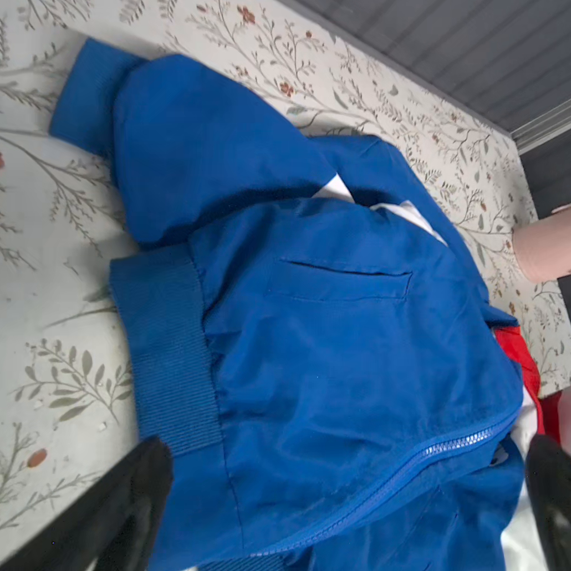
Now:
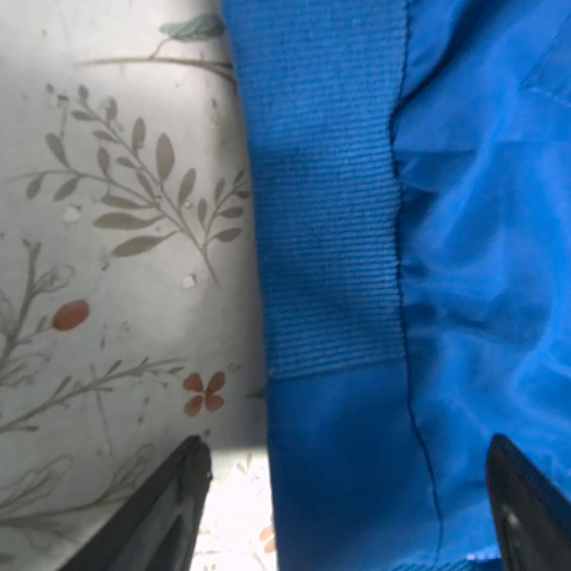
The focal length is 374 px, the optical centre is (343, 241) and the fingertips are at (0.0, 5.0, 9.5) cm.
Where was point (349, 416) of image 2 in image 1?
[191, 478]
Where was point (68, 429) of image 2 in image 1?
[35, 522]
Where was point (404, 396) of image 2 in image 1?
[222, 462]
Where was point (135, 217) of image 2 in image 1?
[71, 397]
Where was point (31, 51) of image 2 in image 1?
[18, 329]
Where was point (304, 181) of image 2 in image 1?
[158, 359]
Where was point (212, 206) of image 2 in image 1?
[114, 382]
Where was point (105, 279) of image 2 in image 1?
[55, 434]
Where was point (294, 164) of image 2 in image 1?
[152, 352]
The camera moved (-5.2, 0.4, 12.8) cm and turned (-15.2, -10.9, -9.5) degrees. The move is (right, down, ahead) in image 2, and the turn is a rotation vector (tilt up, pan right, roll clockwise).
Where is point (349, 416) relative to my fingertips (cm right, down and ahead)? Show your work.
In image 1: (191, 478)
Lens distortion: small
Corrected for the turn = (191, 478) rotated by (15.2, 10.9, 9.5) degrees = (257, 330)
Disparity in x = 257 - 349 = -92 px
Pixels from centre = 257 - 343 = -86 px
Depth = (focal length * move right - pixels from centre * move ahead) / disparity = (374 * (-5.2) - (-86) * 12.8) / (-92) = (-1944.8 - (-1100.8)) / (-92) = -844 / (-92) = 9.2 cm
Right of the camera: about 0.2 cm
Down from the camera: about 4.0 cm
From the fingertips = (right, down, depth) - fingertips = (0.2, 4.0, 9.2) - (0.0, 5.0, 9.5) = (0.2, -1.0, -0.3) cm
Between the fingers? maybe
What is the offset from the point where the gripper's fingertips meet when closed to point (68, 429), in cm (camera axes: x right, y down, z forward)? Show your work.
In image 1: (35, 522)
Lens distortion: small, but non-square pixels can throw off triangulation
Depth by eye: about 8.9 cm
Right of the camera: about -6.6 cm
Down from the camera: about 4.2 cm
From the fingertips = (right, down, depth) - fingertips = (-6.6, 4.2, 8.9) - (0.0, 5.0, 9.5) = (-6.6, -0.8, -0.6) cm
Between the fingers? no
